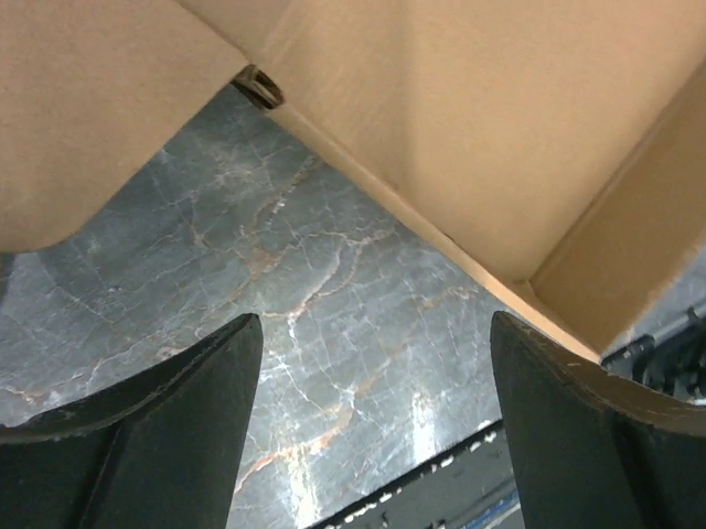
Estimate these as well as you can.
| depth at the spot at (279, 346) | 19.2 cm |
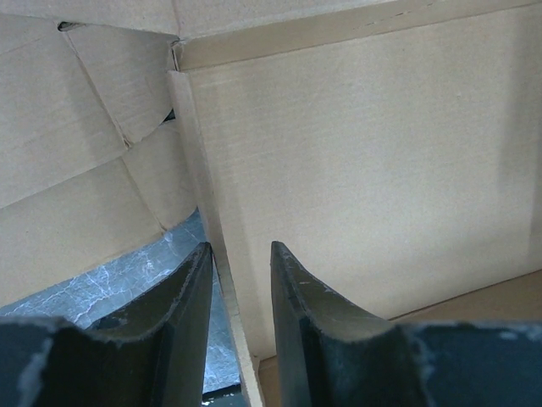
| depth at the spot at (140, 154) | 17.8 cm |
